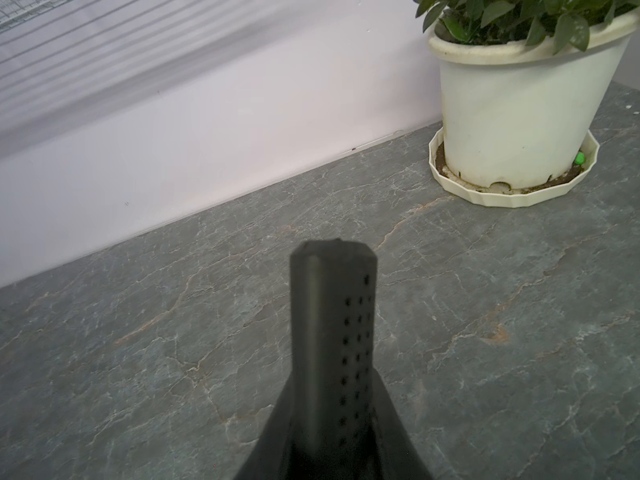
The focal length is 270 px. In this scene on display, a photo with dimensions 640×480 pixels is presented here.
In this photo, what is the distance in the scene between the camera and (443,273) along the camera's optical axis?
0.254 m

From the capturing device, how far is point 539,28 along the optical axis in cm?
16.8

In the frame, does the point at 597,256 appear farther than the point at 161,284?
No

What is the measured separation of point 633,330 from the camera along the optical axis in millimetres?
182

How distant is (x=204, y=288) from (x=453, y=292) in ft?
0.936

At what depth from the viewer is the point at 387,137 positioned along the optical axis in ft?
1.515

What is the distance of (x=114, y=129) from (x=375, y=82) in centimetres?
39.6

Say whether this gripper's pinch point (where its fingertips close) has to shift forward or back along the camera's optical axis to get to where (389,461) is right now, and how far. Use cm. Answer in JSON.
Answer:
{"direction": "back", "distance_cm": 3.8}

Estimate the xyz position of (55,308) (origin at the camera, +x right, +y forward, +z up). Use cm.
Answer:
(-39.7, 42.2, -9.5)

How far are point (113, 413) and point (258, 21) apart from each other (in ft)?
1.463

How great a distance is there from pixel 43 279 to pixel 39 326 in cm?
12.3

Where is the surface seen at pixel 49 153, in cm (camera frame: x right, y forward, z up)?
(-40.3, 41.4, 12.1)

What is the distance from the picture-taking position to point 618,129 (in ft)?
0.958

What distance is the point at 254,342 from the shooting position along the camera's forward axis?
27.4cm

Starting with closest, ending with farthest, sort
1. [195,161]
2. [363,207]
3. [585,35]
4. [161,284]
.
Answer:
[585,35]
[363,207]
[161,284]
[195,161]

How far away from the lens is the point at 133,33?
13.31 inches

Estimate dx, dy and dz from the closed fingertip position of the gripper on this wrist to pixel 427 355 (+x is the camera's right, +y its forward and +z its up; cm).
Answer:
(8.3, 11.9, -3.8)

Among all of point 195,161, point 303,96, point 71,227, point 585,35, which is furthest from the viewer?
point 71,227

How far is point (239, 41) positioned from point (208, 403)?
39.8cm

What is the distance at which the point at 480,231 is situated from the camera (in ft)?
0.884

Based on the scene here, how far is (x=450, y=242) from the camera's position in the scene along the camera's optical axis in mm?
273

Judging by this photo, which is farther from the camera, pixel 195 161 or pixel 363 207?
pixel 195 161

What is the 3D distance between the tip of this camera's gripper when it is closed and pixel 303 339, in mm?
52

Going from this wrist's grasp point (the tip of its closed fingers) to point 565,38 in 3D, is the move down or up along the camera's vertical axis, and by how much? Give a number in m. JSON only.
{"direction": "up", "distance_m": 0.160}

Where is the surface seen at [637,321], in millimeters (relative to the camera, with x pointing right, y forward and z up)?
(226, 184, -55)

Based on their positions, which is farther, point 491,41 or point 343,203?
point 343,203

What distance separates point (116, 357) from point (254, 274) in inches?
6.98
